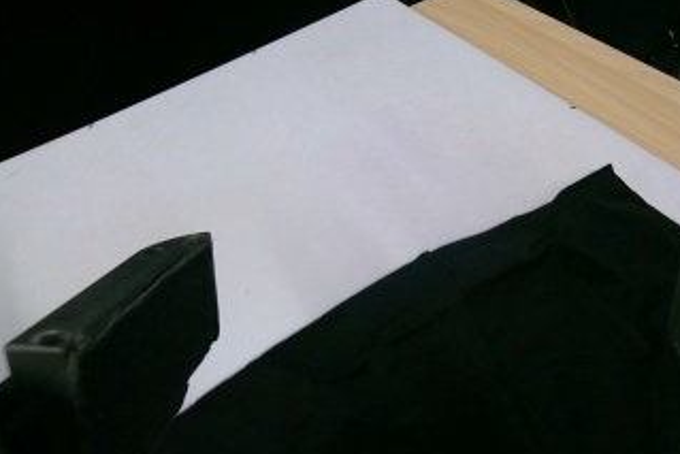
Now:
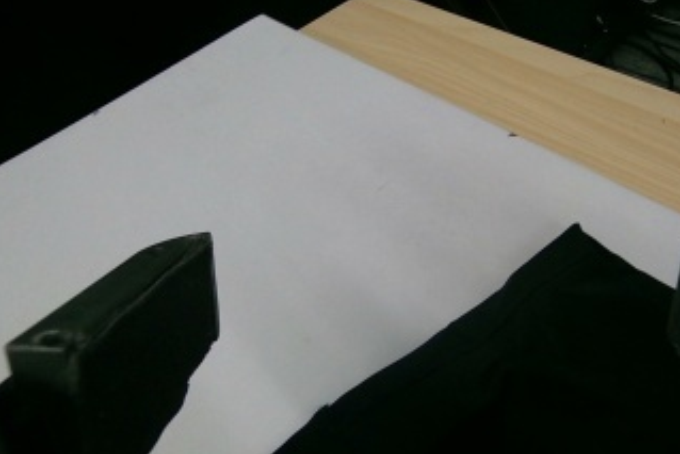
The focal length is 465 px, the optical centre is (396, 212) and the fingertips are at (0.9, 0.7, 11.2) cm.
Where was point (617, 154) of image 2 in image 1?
[652, 134]
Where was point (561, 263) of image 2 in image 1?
[592, 188]
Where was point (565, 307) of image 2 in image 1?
[592, 214]
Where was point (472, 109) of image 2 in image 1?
[542, 87]
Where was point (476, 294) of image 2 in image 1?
[521, 207]
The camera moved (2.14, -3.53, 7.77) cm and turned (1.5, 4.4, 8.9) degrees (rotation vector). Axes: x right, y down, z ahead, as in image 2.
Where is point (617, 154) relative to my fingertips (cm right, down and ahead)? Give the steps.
Match in image 1: (652, 134)
Lens distortion: small
With the camera's turn undone = (652, 134) rotated by (-1.5, -4.4, -8.9) degrees = (593, 115)
Parallax in y = 115 - 154 = -39 px
Pixels from centre = 115 - 212 = -97 px
Depth = (focal length * move down - pixels from centre * move ahead) / parallax = (465 * (-3.53) - (-97) * 7.77) / (-39) = (-1641.45 - (-753.69)) / (-39) = -887.76 / (-39) = 22.8 cm
Right of the camera = (x - centre x) * depth / focal length = (617 - 396) * 22.8 / 465 = 10.8 cm
Down from the camera = (y - centre y) * depth / focal length = (154 - 212) * 22.8 / 465 = -2.8 cm
Offset = (right, down, depth) - fingertips = (10.8, -2.8, 22.8) - (0.9, 0.7, 11.2) = (9.9, -3.5, 11.6) cm
Between the fingers? no
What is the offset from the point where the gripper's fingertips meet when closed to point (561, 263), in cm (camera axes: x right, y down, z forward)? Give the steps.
Match in image 1: (592, 188)
Lens distortion: small
With the camera's turn undone = (592, 188) rotated by (-1.5, -4.4, -8.9) degrees = (546, 174)
Parallax in y = 174 - 263 = -89 px
Pixels from centre = 174 - 212 = -38 px
Depth = (focal length * move down - pixels from centre * move ahead) / parallax = (465 * (-3.53) - (-38) * 7.77) / (-89) = (-1641.45 - (-295.26)) / (-89) = -1346.19 / (-89) = 15.1 cm
Right of the camera = (x - centre x) * depth / focal length = (561 - 396) * 15.1 / 465 = 5.4 cm
Down from the camera = (y - centre y) * depth / focal length = (263 - 212) * 15.1 / 465 = 1.7 cm
Offset = (right, down, depth) - fingertips = (5.4, 1.7, 15.1) - (0.9, 0.7, 11.2) = (4.5, 1.0, 3.9) cm
Between the fingers? no
